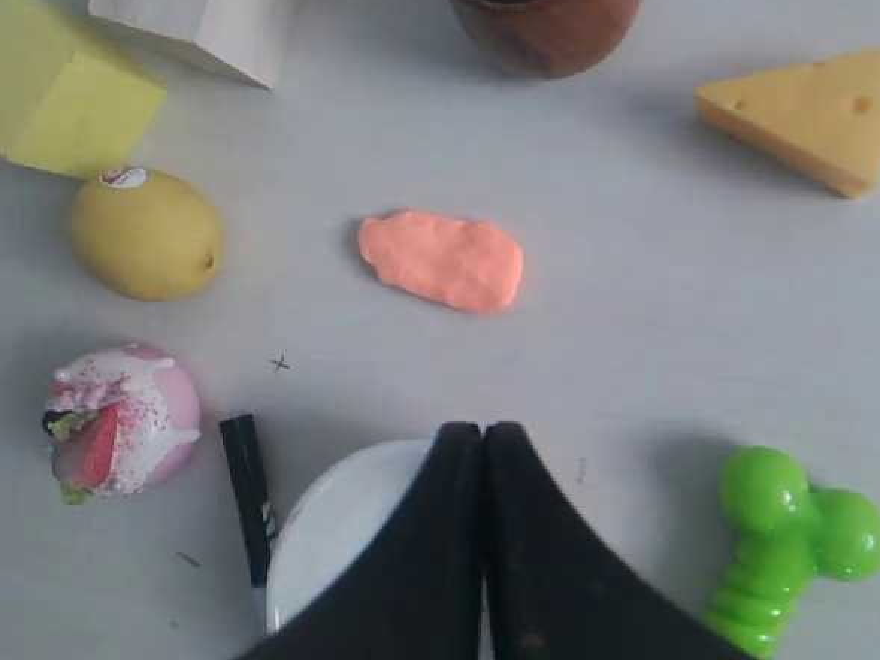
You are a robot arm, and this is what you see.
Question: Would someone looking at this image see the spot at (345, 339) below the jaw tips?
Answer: No.

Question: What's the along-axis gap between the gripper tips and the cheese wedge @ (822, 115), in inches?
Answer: 6.3 in or so.

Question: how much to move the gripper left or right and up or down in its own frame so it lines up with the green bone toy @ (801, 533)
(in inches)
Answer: In the gripper frame, pointing the fingers straight at the green bone toy @ (801, 533) calls for a shift of 4.4 in right and 4.0 in down.

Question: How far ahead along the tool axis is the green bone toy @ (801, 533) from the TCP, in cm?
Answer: Looks like 10.9 cm.

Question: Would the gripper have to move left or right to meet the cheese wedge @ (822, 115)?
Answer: The answer is right.

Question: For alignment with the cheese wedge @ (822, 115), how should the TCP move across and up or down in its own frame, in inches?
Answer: To line the gripper up with the cheese wedge @ (822, 115) in its own frame, it should move 4.8 in right and 1.4 in up.

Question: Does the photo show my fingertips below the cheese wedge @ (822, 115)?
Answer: Yes.

